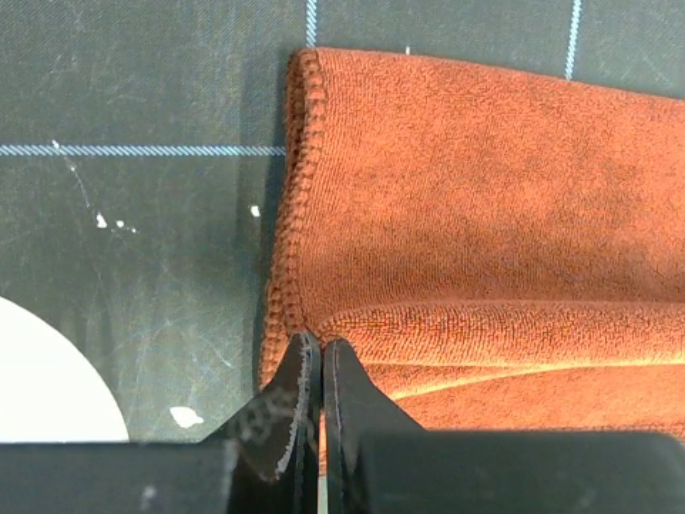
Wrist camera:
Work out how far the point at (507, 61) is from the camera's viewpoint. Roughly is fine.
21 centimetres
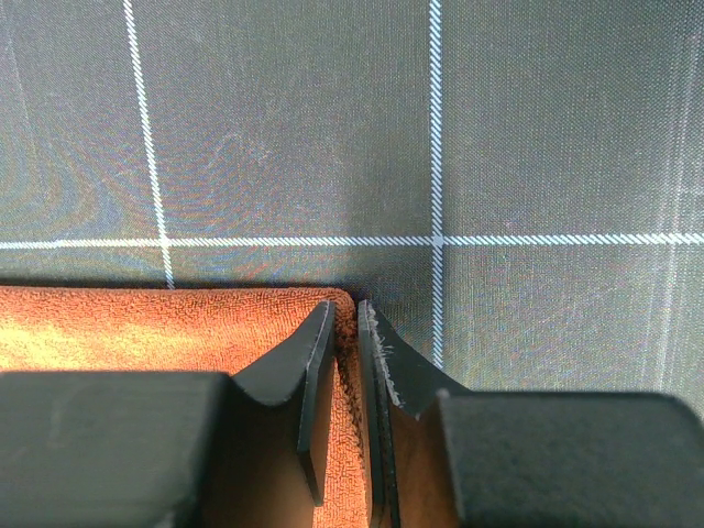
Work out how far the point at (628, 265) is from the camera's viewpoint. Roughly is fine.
13 centimetres
